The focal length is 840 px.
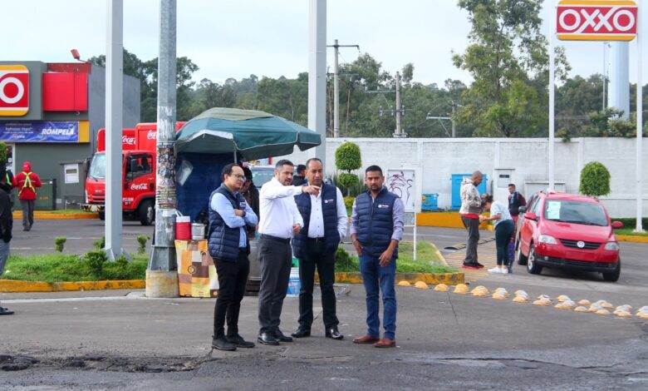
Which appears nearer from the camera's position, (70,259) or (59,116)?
(70,259)

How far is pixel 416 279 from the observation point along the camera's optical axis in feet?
47.6

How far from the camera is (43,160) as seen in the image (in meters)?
36.0

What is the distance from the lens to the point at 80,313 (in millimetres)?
11148

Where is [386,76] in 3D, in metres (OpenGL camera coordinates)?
(4.43, 8.37, -59.56)

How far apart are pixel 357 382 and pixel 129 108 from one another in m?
35.9

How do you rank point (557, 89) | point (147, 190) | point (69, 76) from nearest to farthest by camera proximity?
1. point (147, 190)
2. point (69, 76)
3. point (557, 89)

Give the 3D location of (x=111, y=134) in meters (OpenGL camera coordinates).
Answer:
(-3.60, 1.03, -14.28)

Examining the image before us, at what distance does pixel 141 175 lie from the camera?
26.3m

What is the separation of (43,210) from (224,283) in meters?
26.3

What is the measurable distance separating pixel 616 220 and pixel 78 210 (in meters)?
21.2

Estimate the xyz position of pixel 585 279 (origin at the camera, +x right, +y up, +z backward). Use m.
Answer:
(5.43, -1.75, -17.52)

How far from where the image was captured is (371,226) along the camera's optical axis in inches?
358

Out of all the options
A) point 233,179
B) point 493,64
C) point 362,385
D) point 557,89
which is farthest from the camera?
point 557,89

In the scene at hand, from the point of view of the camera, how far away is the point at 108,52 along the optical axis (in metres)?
14.1

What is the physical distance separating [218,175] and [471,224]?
17.2ft

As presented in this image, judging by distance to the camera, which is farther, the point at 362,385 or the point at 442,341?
the point at 442,341

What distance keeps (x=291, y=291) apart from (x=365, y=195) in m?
3.39

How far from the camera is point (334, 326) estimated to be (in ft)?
30.9

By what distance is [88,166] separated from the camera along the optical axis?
27.4 metres

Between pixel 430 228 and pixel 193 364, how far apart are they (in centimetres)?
2417

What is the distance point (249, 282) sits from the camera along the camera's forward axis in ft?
41.7

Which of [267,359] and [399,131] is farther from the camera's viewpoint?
[399,131]
